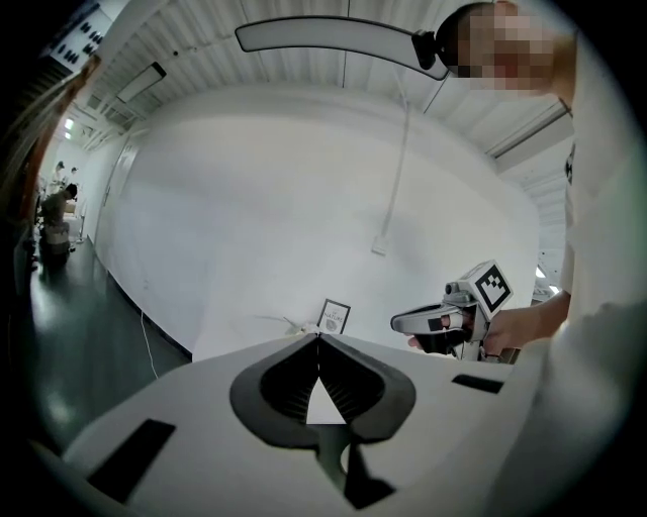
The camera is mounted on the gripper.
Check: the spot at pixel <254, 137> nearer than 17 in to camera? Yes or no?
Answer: no
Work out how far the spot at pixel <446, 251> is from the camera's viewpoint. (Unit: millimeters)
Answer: That's 849 mm.
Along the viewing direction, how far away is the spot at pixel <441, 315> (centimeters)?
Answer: Its depth is about 18.0 cm.
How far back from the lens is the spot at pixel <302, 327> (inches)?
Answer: Somewhere near 29.2 in.
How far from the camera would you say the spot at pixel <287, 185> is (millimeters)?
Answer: Close to 895 mm.
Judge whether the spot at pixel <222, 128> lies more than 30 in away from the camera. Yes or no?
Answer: yes
